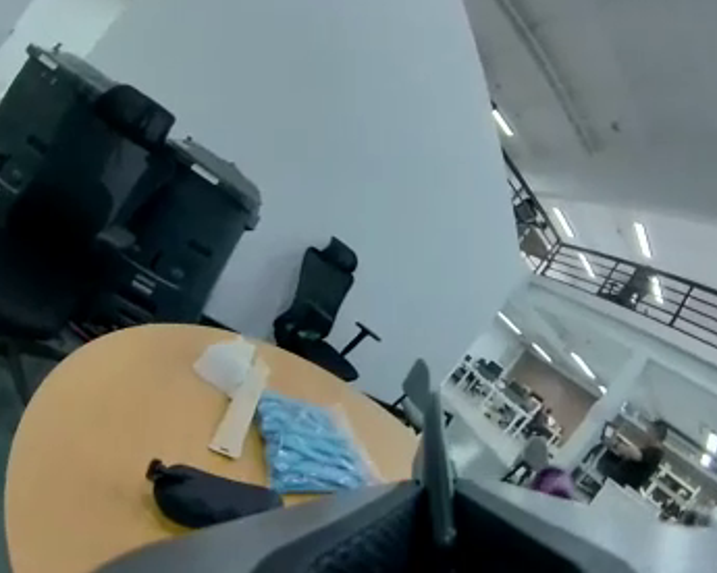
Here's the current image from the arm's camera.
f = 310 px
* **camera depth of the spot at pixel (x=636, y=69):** 2.97 metres.
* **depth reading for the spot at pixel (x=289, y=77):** 1.90 metres.
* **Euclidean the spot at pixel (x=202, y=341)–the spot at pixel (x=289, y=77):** 1.89 metres.
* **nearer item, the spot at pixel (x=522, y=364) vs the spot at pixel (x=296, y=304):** The spot at pixel (x=296, y=304).
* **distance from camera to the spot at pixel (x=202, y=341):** 0.71 metres.
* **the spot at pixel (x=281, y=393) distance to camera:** 0.71 metres.
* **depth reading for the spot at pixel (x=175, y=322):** 1.53 metres.
